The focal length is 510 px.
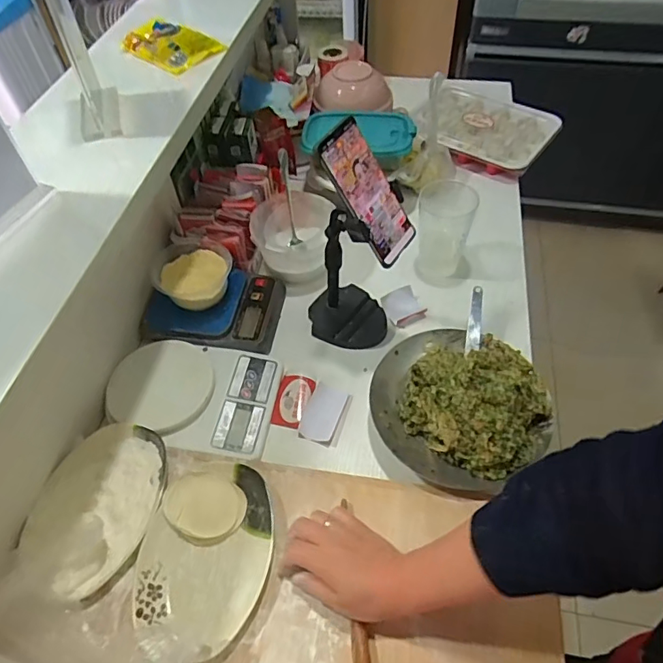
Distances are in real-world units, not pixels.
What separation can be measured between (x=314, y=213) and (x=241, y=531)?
53.0cm

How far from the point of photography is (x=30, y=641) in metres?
0.46

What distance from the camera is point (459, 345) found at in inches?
27.77

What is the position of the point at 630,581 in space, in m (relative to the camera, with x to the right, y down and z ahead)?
(0.212, 0.177, 0.358)

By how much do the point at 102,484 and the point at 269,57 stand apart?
0.95m

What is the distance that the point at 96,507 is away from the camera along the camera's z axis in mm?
583

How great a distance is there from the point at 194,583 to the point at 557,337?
1.47m

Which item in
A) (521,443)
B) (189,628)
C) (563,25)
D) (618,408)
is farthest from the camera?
(618,408)

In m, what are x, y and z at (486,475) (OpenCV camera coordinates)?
(0.179, 0.166, 0.582)

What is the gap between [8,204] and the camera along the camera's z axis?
50.2 cm

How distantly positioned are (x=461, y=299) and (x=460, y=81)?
656 millimetres

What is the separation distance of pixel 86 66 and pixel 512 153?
755mm

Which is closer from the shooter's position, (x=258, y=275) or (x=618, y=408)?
(x=258, y=275)

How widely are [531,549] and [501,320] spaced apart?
0.52 meters

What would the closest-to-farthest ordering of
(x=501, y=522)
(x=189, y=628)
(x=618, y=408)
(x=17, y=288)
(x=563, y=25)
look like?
(x=501, y=522), (x=17, y=288), (x=189, y=628), (x=563, y=25), (x=618, y=408)

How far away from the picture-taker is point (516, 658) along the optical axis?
488mm

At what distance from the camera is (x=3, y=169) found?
1.617 feet

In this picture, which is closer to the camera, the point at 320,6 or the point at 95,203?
the point at 95,203

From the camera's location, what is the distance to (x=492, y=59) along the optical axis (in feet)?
5.37

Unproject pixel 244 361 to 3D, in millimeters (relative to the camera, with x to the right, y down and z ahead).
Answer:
(-124, 42, 719)

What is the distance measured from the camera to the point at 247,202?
2.761ft

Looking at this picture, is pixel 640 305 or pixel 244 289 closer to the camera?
pixel 244 289

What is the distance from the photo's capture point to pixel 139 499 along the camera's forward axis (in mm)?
584
